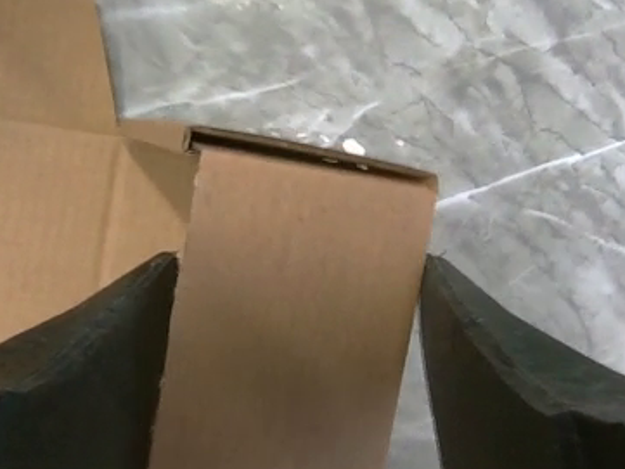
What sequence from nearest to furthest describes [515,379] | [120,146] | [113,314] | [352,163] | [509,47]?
[515,379] < [113,314] < [352,163] < [120,146] < [509,47]

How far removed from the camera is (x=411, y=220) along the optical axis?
0.130m

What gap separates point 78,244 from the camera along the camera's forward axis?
0.204m

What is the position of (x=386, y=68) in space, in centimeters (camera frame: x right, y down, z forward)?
(2.4, -5.4, 21.7)

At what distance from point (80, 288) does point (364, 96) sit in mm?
106

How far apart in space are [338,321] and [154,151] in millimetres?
101

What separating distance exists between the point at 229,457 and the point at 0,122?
0.416ft

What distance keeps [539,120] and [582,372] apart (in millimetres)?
161

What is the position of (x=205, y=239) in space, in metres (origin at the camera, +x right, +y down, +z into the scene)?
(-0.018, 0.001, 0.115)

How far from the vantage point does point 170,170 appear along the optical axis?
0.205 m

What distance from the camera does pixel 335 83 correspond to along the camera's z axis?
21.5 centimetres

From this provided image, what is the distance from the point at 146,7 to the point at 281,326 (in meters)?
0.124

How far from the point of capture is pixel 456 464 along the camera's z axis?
113 mm

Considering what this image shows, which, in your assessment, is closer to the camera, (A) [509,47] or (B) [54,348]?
(B) [54,348]

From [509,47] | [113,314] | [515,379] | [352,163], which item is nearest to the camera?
[515,379]

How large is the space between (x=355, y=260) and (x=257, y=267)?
19mm

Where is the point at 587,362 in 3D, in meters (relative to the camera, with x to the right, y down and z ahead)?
(0.036, 0.017, 0.089)

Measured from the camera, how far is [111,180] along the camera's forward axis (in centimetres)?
20.3

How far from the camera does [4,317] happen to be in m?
0.205

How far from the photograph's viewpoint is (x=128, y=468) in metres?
0.116

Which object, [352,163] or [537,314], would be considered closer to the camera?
[352,163]

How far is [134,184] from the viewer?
0.670 ft

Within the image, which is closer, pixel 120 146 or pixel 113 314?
pixel 113 314
